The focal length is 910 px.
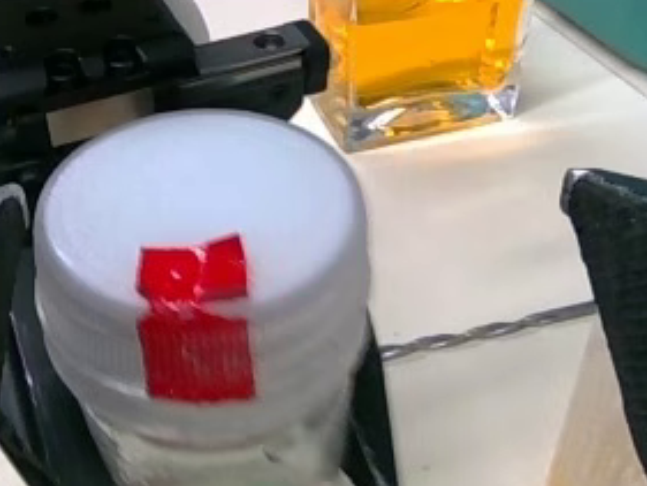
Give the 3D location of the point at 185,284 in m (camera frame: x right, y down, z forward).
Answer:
(-0.014, 0.004, 0.092)

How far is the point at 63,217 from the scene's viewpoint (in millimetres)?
98

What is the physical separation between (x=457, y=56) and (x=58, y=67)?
28.8 cm

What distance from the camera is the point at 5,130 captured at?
14.3 centimetres

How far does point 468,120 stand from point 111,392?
36.1 centimetres

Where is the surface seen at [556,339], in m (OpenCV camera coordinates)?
(0.082, 0.034, 0.340)

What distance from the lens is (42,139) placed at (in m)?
0.15

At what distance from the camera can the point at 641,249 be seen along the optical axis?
3.61 inches

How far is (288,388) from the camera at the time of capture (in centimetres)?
9.7

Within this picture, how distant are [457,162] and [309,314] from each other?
1.095 ft

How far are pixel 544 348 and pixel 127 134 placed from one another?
0.815 feet

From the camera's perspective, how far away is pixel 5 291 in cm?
8.7

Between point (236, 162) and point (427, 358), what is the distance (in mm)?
233

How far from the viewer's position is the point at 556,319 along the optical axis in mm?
348

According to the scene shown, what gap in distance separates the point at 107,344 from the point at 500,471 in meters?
0.23

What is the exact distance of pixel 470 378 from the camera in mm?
324

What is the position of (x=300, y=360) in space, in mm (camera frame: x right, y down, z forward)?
(-3, 12, 96)

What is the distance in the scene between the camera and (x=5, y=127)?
0.468 ft
